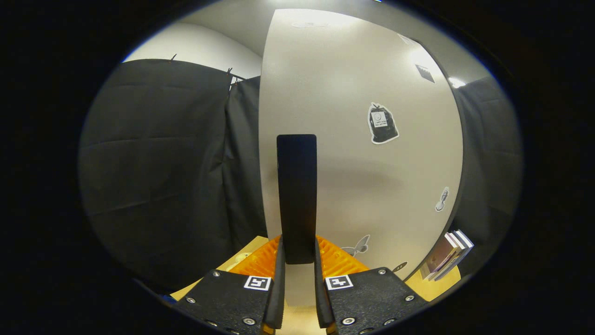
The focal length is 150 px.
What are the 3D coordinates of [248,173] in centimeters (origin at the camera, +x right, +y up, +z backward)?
(-35.0, -0.1, -95.2)

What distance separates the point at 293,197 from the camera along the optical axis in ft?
0.359

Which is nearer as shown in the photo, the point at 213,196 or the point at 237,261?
the point at 237,261

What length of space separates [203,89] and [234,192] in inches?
36.13

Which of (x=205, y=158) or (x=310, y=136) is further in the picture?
(x=205, y=158)

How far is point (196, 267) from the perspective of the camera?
67.0 cm

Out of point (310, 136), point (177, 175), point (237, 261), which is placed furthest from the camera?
point (177, 175)

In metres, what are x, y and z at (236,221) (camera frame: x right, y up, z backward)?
(-0.461, -0.383, -0.954)

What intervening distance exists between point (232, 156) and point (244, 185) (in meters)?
0.244

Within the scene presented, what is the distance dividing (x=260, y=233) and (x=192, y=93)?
1.227 meters

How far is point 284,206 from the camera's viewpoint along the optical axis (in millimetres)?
111

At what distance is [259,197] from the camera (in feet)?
3.106

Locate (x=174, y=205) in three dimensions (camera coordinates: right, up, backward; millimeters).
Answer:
(-754, -215, -642)

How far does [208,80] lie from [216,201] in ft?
3.445

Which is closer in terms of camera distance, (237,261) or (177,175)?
(237,261)

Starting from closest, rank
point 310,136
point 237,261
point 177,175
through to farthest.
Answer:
point 310,136 → point 237,261 → point 177,175

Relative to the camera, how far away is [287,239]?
4.54 inches

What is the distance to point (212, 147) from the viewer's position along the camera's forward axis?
89.1 cm

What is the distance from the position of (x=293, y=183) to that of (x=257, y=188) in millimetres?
891

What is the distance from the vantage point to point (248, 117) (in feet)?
3.255

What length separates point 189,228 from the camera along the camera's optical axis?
0.708m

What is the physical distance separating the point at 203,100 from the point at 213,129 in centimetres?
28.0

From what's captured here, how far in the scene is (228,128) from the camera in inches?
38.40
